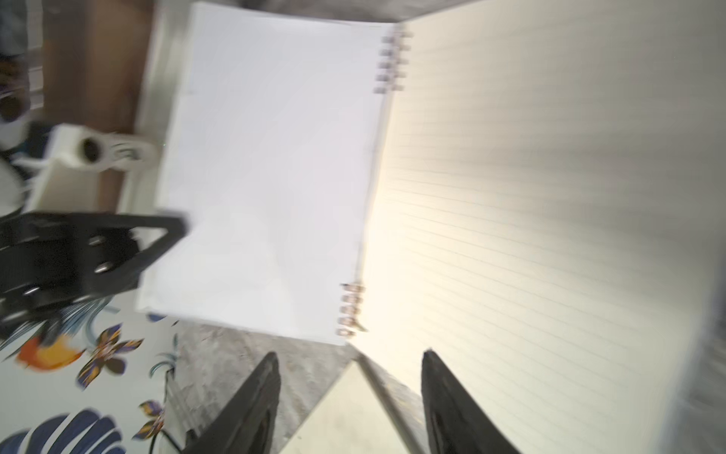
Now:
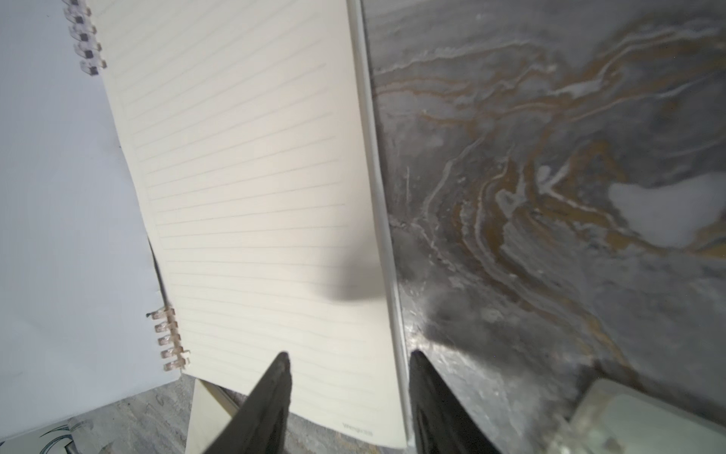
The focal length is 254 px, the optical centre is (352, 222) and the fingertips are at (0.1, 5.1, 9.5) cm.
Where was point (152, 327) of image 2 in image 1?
[341, 295]
